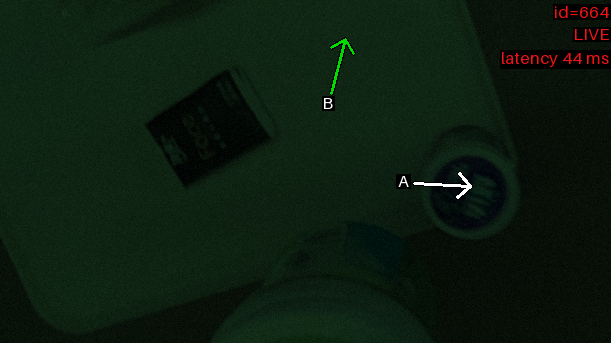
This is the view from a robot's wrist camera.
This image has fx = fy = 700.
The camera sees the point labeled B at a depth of 0.469 m.
